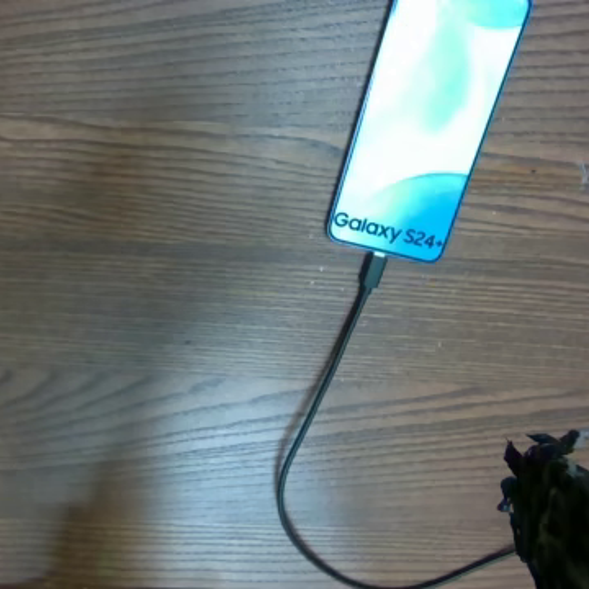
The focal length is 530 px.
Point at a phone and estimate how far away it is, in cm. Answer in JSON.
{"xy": [449, 41], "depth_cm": 29.5}
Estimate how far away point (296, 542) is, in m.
0.41
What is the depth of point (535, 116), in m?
0.32
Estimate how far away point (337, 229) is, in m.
0.33
